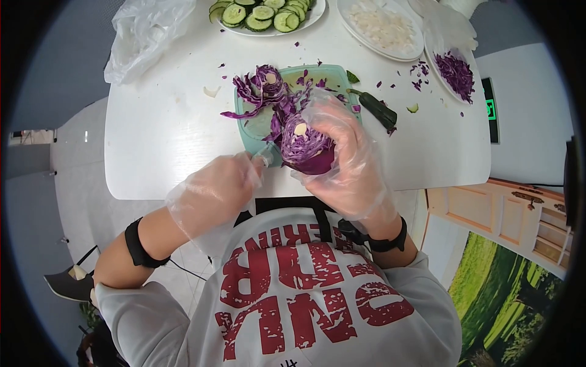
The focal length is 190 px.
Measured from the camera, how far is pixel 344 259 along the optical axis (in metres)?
0.231

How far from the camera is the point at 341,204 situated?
216mm

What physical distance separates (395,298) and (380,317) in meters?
0.030

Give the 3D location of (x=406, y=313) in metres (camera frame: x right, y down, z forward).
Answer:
(0.125, 0.142, 0.139)

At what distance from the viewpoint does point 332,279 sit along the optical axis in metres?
0.207

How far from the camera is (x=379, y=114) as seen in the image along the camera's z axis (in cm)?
25.4

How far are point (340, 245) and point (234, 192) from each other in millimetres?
225

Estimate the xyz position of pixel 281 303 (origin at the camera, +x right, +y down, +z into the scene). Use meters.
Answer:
(-0.011, 0.131, 0.175)

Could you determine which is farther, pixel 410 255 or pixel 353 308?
pixel 410 255

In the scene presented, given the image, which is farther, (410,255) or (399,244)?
(410,255)

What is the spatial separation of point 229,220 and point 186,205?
0.053 m

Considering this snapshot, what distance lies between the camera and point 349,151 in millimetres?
178

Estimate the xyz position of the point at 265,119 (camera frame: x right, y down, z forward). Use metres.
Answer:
(-0.040, -0.095, 0.267)

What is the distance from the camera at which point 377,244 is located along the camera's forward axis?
0.815 ft

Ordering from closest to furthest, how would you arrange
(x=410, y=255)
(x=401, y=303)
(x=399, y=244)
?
(x=401, y=303) < (x=399, y=244) < (x=410, y=255)

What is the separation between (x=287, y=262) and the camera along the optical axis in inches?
9.95

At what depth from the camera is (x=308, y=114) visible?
189mm

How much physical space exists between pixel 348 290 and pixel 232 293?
145mm

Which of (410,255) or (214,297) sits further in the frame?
(410,255)

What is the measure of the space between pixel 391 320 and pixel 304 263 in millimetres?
136

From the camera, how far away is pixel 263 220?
1.208ft

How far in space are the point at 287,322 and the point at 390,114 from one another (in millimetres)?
309

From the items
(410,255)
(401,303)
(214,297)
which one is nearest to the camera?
(401,303)
